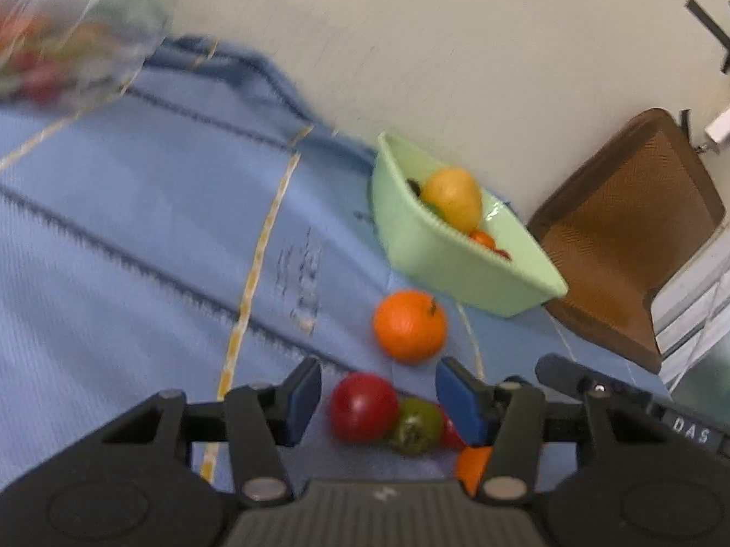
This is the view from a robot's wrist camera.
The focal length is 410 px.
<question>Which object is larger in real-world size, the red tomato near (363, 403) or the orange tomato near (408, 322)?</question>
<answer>The orange tomato.</answer>
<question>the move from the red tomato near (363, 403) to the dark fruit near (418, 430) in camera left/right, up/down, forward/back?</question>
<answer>Right: 0.022 m / down: 0.016 m / forward: 0.009 m.</answer>
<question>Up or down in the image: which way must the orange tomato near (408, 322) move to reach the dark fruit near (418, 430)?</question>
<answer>Down.</answer>
